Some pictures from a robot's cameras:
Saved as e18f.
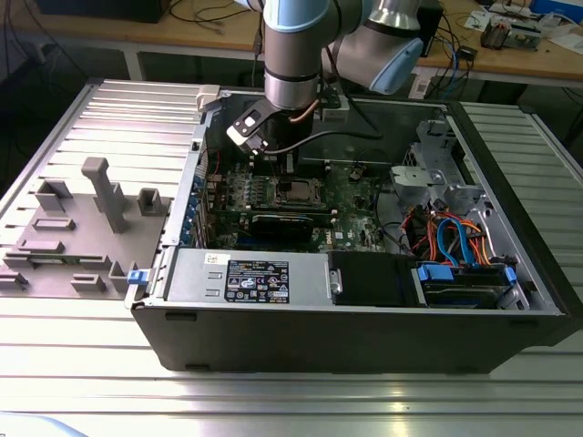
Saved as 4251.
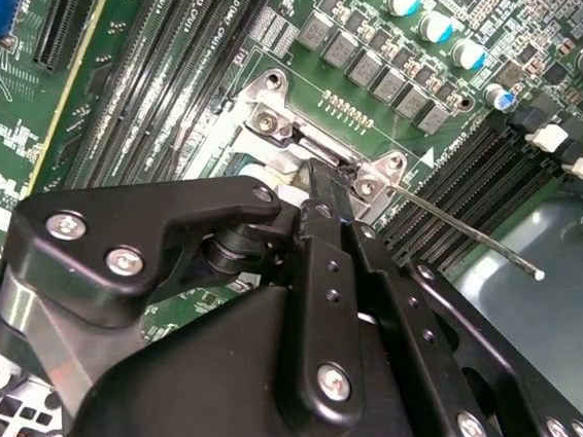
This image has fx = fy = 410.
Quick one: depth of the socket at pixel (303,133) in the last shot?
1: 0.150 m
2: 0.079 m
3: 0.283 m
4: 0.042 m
1
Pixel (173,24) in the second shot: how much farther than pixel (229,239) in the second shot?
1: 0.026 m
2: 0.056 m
1
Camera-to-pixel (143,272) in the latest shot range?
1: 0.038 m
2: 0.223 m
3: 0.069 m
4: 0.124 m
3
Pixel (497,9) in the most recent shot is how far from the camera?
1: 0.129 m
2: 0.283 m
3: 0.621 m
1
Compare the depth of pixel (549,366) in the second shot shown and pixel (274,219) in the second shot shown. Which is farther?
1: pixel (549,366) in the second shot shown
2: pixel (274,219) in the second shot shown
1
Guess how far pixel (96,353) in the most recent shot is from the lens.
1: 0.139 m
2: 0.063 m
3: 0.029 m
2
